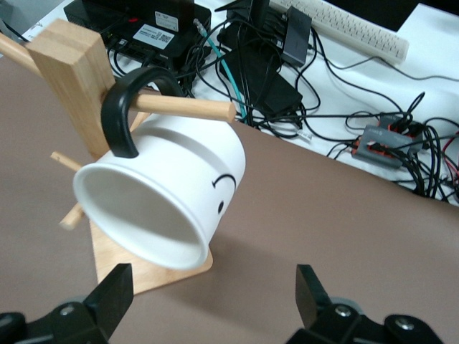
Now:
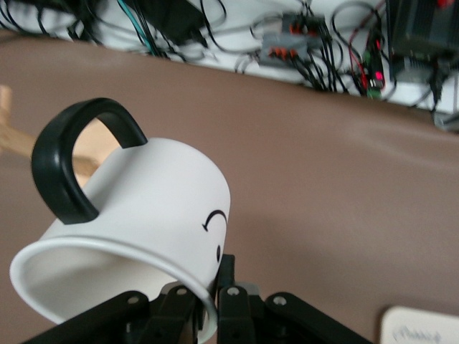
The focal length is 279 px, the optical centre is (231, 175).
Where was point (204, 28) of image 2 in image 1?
[299, 111]
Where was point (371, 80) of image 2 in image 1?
out of view
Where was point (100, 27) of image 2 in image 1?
[196, 89]
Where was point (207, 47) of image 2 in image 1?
[301, 129]
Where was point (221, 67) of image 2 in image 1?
[314, 149]
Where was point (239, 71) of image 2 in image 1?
[331, 157]
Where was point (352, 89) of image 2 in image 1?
[452, 199]
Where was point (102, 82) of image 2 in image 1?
hidden
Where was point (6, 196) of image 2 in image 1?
[44, 242]
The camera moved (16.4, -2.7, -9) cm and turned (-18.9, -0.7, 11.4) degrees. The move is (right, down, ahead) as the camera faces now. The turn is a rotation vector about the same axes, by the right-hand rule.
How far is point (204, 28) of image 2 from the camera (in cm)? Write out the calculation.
Match in image 1: (299, 111)
Lens distortion: small
Without the rotation = (299, 111) rotated by (18.9, 0.7, -11.4) degrees = (287, -14)
Parallax in x = 287 - 204 = 83 px
Pixels from centre = 287 - 231 = 56 px
Depth = (focal length * move right - pixels from centre * move ahead) / parallax = (279 * 16.4 - 56 * (-9)) / 83 = (4575.6 - (-504)) / 83 = 5079.6 / 83 = 61.2 cm
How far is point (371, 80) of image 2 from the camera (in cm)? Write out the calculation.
Match in image 1: out of view, so can't triangulate
Depth by eye ≈ 59.4 cm
